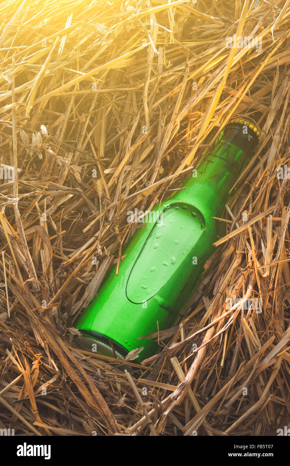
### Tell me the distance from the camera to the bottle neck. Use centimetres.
42.0

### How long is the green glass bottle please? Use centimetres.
24.1

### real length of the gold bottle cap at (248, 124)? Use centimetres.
2.6

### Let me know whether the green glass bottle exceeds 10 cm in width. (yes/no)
No

